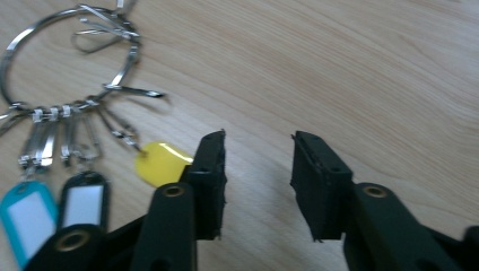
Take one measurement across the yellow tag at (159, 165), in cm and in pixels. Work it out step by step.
True span ≈ 2.2 cm
Edge pixels: (148, 182), (173, 145)
Span in pixels = √((173 − 148)² + (182 − 145)²) = 45 px
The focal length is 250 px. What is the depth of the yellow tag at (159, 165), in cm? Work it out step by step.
Distance from the camera = focal length × true span / span in pixels = 250 × 2.2 / 45 = 12.2 cm
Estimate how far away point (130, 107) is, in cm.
14.2
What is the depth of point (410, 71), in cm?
15.4
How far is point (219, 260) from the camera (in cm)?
11.0
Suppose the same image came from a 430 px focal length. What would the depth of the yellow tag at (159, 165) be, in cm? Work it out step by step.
Distance from the camera = focal length × true span / span in pixels = 430 × 2.2 / 45 = 21.0 cm
